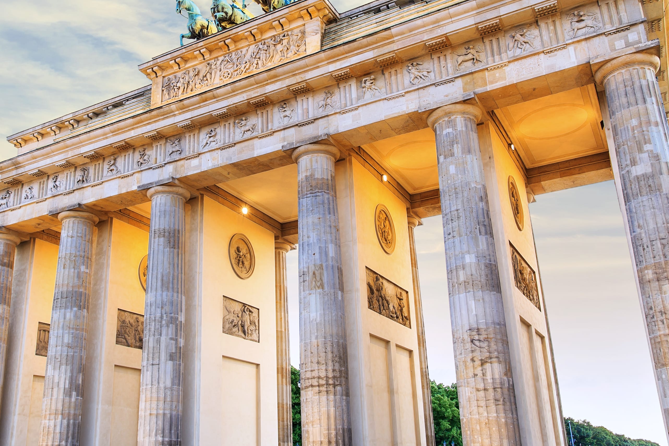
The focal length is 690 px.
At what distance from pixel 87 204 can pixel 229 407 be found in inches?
368

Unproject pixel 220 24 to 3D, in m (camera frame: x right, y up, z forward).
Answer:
(-4.64, 8.04, 26.82)

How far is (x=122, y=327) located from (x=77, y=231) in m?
4.23

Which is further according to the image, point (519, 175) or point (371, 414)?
point (519, 175)

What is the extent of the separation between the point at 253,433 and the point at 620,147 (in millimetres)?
16381

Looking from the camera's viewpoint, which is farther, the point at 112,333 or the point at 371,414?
the point at 112,333

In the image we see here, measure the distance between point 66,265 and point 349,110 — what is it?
1272 centimetres

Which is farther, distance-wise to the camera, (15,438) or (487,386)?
(15,438)

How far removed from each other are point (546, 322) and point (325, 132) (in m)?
10.3

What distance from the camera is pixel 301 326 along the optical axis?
67.1 feet

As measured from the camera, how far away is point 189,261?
2489 cm

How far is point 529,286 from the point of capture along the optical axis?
22.5 meters

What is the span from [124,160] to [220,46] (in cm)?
576

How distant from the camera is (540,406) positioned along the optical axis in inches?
776

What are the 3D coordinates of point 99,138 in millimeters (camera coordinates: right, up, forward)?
(-9120, 3290, 25819)

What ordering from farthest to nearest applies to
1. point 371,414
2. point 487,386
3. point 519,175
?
1. point 519,175
2. point 371,414
3. point 487,386

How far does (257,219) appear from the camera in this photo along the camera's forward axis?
29362 millimetres

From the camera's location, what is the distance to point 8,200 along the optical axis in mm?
28586

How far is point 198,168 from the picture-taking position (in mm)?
23702

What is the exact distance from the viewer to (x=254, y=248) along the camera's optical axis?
94.8 feet

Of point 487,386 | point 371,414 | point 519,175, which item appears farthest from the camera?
point 519,175

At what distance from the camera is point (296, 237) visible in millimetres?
31362

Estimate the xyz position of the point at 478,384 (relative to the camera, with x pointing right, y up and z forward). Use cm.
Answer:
(348, -387, 1751)
